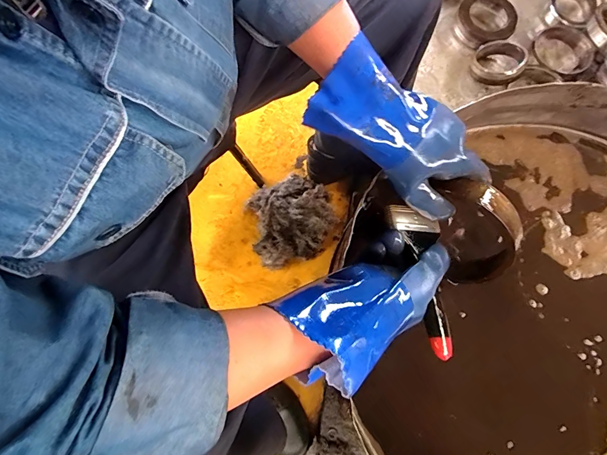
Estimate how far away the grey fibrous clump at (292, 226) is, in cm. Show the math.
Endpoints: (252, 248), (337, 217)
Physical span ≈ 20.0 cm
Span in the image = √((337 - 252)² + (248 - 217)²) = 90 px
Focal length ≈ 340 px
Distance = focal length · physical span / span in the image = 340 · 20.0 / 90 = 75.6 cm
